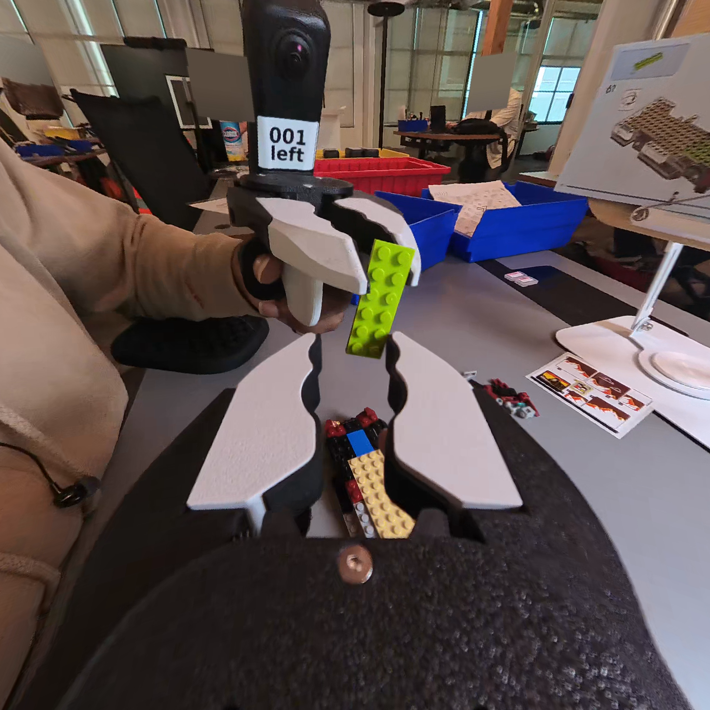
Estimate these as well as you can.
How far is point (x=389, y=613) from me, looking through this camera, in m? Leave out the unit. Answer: 0.044
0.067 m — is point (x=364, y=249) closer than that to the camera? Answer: No
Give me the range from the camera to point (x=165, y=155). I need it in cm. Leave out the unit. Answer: 100.3
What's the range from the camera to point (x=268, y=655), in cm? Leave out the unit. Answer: 4.0
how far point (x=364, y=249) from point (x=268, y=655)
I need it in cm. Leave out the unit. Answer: 14.9
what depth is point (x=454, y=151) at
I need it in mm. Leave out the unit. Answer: 4014
